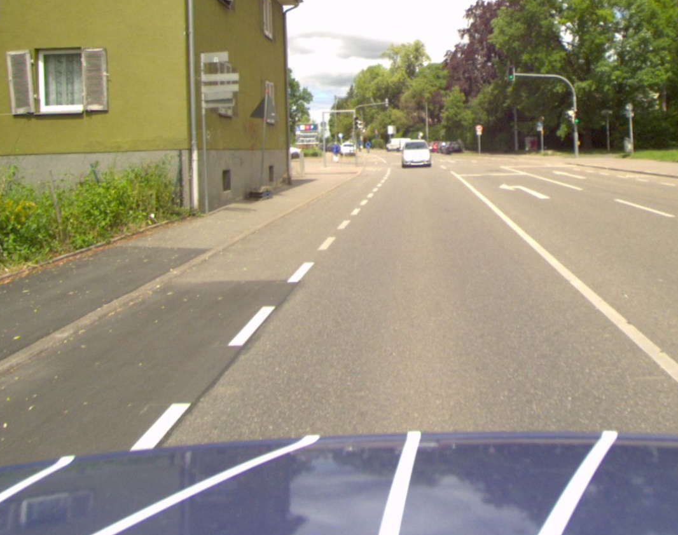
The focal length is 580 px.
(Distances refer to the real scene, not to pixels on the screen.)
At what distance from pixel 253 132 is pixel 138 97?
489cm

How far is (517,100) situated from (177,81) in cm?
4178

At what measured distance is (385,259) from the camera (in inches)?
326

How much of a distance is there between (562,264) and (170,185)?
7986mm

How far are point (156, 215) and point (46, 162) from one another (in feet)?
9.91

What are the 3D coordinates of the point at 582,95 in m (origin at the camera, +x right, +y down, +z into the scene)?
(18.91, -13.03, 41.34)

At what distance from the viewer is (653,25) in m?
37.3

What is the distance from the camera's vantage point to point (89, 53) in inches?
467

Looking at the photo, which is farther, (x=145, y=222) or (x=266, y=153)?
(x=266, y=153)

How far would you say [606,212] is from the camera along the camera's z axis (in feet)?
37.8

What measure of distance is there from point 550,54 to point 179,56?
3963 cm

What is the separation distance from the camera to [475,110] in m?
59.5

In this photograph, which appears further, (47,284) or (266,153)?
(266,153)

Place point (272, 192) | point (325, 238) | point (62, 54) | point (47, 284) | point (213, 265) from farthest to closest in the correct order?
point (272, 192) > point (62, 54) > point (325, 238) > point (213, 265) > point (47, 284)

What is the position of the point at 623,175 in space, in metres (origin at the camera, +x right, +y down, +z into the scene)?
(11.38, -3.51, 21.63)

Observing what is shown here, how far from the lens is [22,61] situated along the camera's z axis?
12058 millimetres

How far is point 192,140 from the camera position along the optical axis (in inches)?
474

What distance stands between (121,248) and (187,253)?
1.10 metres

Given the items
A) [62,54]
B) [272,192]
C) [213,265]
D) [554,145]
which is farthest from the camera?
[554,145]

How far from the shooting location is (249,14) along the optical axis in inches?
619

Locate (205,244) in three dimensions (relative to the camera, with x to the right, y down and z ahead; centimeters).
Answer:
(-218, -45, 1025)

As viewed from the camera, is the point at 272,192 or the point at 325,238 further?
the point at 272,192

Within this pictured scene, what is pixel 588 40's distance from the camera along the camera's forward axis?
40.7 meters
